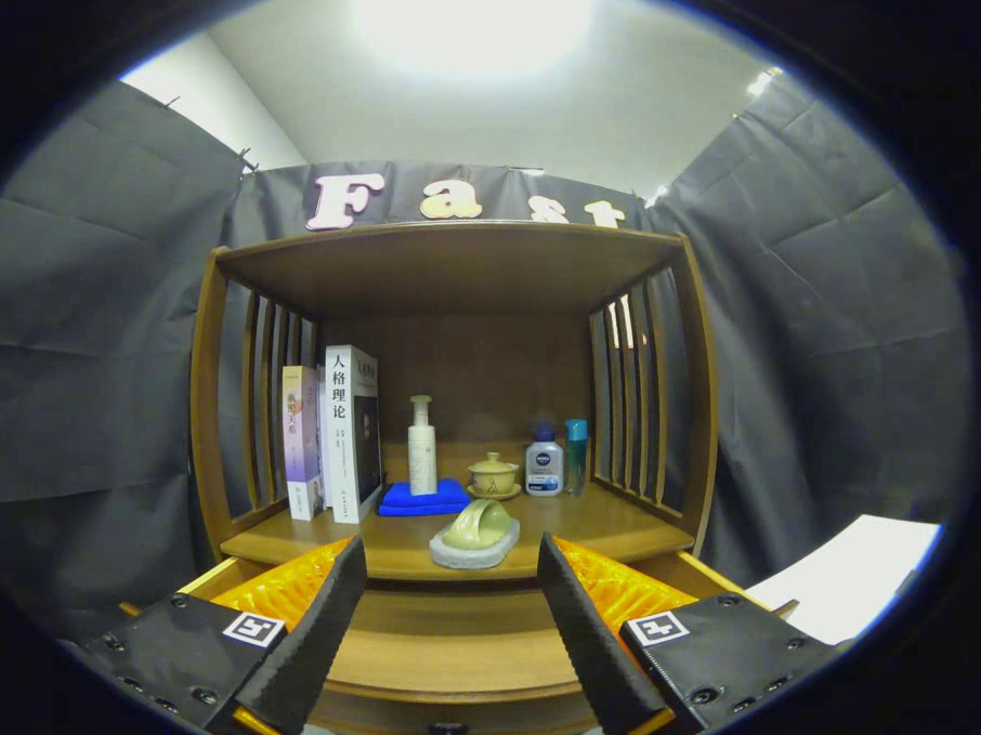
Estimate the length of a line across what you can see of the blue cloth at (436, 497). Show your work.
True span ~ 12.3 cm
Edges: (383, 501), (467, 495)
Span in the image = sqrt((467 - 383)**2 + (501 - 495)**2) = 84 px
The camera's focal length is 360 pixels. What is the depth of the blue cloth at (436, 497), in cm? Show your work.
Depth = focal length * true span / span in the image = 360 * 12.3 / 84 = 52.7 cm
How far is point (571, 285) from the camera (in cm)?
48.2
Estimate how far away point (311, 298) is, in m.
0.496
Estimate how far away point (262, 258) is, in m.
0.332
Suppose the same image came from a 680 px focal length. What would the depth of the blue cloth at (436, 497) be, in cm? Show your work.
Depth = focal length * true span / span in the image = 680 * 12.3 / 84 = 99.6 cm
